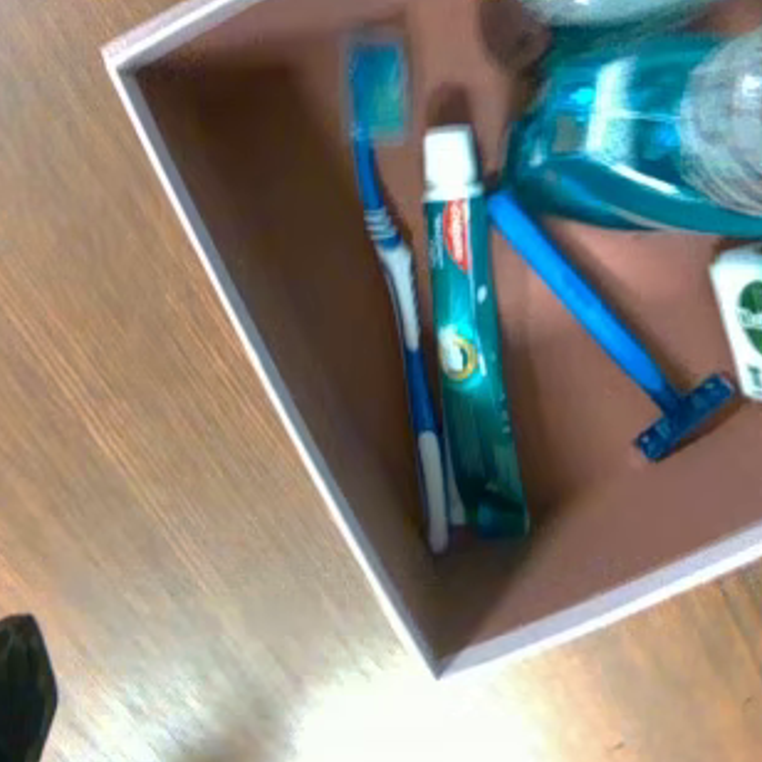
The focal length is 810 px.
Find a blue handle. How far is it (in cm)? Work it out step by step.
Pixel: (528, 241)
Opposite edges: (490, 196), (674, 407)
Span in the image = √((674 − 490)² + (407 − 196)²) = 280 px
True span ≈ 10.5 cm
Distance = focal length × true span ÷ span in the image = 810 × 10.5 ÷ 280 = 30.4 cm
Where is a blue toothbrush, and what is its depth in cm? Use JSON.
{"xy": [374, 63], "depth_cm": 28.1}
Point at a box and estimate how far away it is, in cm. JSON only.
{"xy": [654, 525], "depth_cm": 26.0}
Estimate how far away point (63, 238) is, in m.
0.298
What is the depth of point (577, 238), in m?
0.296
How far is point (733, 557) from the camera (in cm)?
22.7
